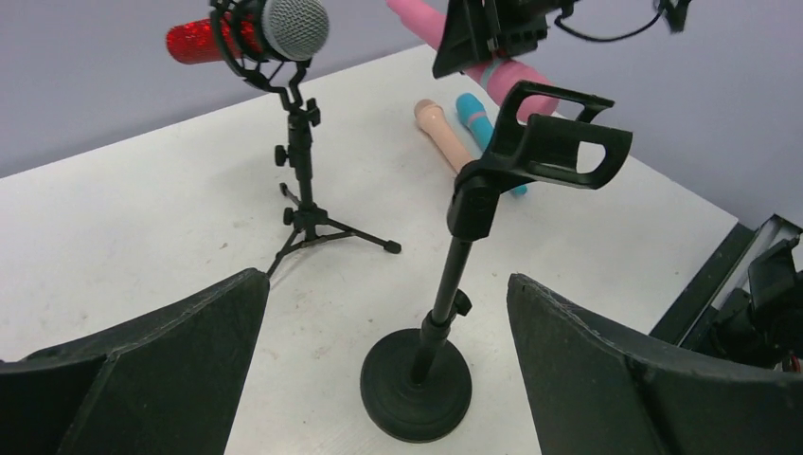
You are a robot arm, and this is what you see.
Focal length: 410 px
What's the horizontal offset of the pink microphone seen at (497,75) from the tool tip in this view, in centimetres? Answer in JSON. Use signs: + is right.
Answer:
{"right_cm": 9.5}
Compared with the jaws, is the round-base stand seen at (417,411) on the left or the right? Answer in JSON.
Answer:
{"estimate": "right"}
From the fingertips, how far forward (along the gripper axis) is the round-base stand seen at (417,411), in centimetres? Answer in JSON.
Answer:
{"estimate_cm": 3.5}
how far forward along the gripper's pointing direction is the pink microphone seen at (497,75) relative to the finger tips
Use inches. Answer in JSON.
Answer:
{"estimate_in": 11.0}
